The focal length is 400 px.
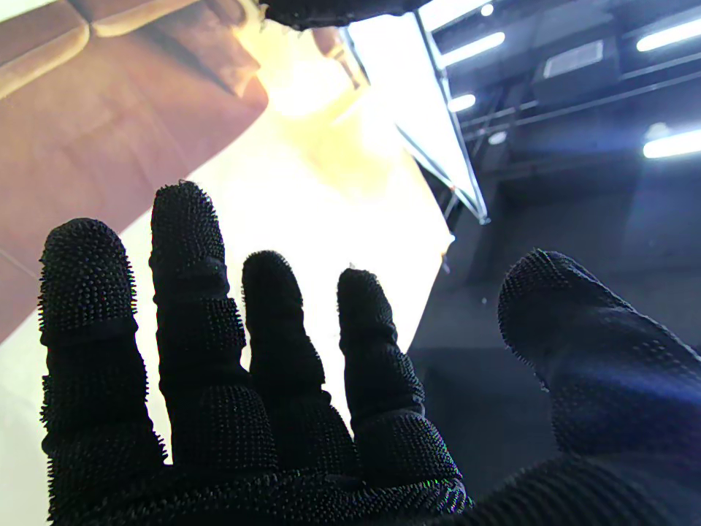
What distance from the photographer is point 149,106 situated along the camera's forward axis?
2.436ft

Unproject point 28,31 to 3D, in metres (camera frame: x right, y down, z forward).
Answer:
(-0.505, -0.364, 0.590)

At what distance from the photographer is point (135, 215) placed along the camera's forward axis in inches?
29.06

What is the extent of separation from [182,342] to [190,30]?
0.928 meters

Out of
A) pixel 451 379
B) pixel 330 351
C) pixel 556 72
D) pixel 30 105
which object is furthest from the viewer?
pixel 556 72

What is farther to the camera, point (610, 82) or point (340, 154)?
point (610, 82)

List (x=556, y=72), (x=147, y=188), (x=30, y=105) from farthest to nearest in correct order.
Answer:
(x=556, y=72), (x=147, y=188), (x=30, y=105)

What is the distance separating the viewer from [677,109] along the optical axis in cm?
319.9

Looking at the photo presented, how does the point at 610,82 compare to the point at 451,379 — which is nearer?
the point at 451,379

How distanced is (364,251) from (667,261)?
2363 mm

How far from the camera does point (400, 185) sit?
51.57 inches

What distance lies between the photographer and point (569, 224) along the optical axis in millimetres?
3123

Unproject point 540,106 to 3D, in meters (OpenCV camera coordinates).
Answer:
(1.777, -1.472, 3.867)

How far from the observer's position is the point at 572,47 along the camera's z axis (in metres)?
3.679

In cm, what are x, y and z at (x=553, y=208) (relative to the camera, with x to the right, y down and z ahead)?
(163.1, -44.0, 333.8)

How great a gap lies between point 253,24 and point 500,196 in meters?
3.147

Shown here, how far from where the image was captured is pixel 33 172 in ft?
2.036

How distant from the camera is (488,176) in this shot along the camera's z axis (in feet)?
12.462

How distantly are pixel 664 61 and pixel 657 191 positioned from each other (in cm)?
115.8

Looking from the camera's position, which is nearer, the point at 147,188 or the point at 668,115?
the point at 147,188

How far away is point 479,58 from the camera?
4156 millimetres

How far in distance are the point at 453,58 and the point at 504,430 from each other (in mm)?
3713

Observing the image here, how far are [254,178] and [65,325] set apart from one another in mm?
868
